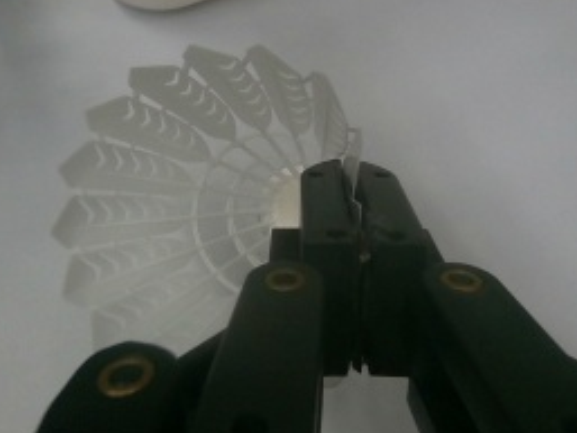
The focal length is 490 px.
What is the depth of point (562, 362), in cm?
5.6
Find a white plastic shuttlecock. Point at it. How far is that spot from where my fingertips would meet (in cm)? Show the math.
Where the fingertips would meet: at (334, 205), depth: about 11.2 cm
White plastic shuttlecock: at (205, 146), depth: about 16.7 cm
Forward = object depth - fingertip depth = 16.7 - 11.2 = 5.5 cm
Right of the fingertips: about -4.0 cm
Down from the fingertips: about -1.7 cm
Total distance = sqrt(forward^2 + right^2 + down^2) = sqrt(5.5^2 + (-4.0)^2 + (-1.7)^2) = 7.0 cm
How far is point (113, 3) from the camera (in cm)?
21.0
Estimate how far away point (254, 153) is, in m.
0.169
